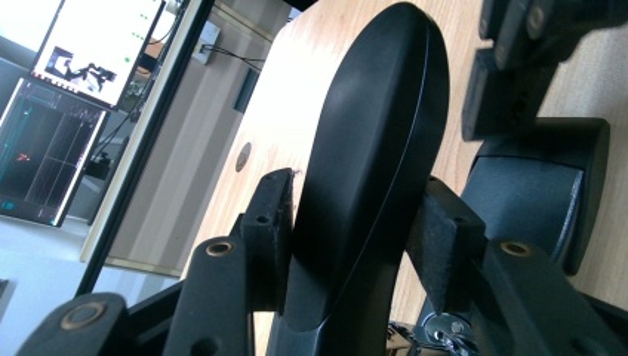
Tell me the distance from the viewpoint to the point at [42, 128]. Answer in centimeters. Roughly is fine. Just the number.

147

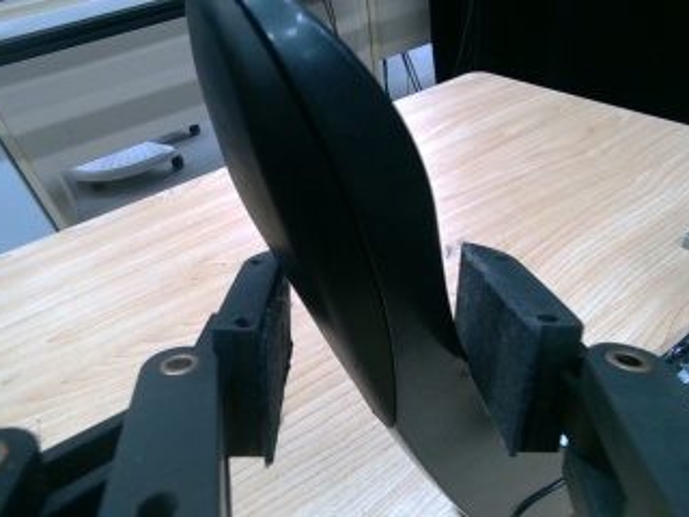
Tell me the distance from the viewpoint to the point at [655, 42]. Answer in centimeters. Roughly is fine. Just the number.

107

